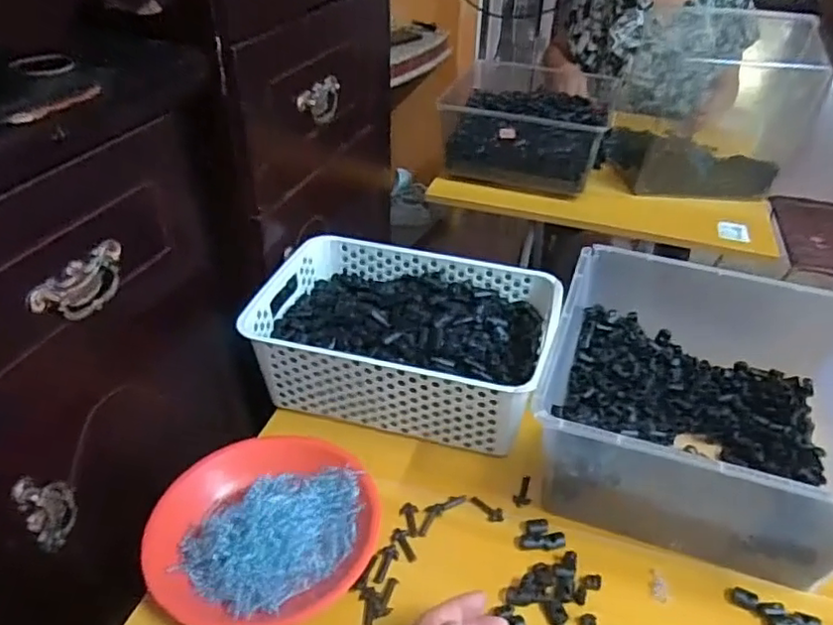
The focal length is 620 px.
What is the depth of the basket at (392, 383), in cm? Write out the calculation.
Edges: (241, 311), (543, 371)
Physical size ≈ 34.7 cm
Size in pixels = √((543 − 241)² + (371 − 311)²) = 308 px
Distance = focal length × physical size / size in pixels = 620 × 34.7 / 308 = 69.9 cm
